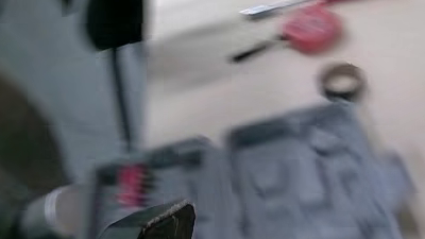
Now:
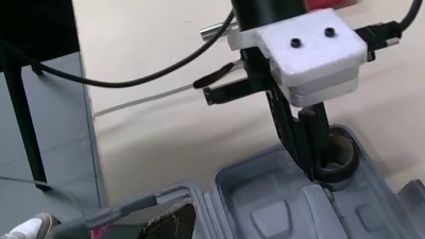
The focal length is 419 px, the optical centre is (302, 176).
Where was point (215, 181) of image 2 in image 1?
[227, 138]
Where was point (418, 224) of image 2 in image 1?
[390, 194]
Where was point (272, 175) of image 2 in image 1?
[276, 140]
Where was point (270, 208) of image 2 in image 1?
[267, 166]
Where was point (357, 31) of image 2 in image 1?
moved
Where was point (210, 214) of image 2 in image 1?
[218, 164]
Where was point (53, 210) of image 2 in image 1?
hidden
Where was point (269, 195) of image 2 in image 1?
[269, 156]
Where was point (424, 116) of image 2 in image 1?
out of view
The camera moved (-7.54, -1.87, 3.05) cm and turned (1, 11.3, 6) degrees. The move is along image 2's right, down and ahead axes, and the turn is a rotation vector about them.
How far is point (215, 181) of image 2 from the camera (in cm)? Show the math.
In image 1: (227, 138)
Lens distortion: small
Without the rotation = (227, 138) rotated by (-1, -11.3, -6) degrees = (134, 156)
Shift in x = 134 − 215 = -81 px
Pixels from centre = 134 − 302 = -168 px
Depth = (focal length × move right − pixels from centre × move ahead) ÷ shift = (419 × (-7.54) − (-168) × 3.05) ÷ (-81) = (-3159.26 − (-512.4)) ÷ (-81) = -2646.86 ÷ (-81) = 32.7 cm
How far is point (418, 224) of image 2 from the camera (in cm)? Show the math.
In image 1: (390, 194)
Lens distortion: small
Without the rotation = (390, 194) rotated by (-1, -11.3, -6) degrees = (308, 196)
Shift in x = 308 − 418 = -110 px
Pixels from centre = 308 − 302 = 6 px
Depth = (focal length × move right − pixels from centre × move ahead) ÷ shift = (419 × (-7.54) − 6 × 3.05) ÷ (-110) = (-3159.26 − 18.3) ÷ (-110) = -3177.56 ÷ (-110) = 28.9 cm
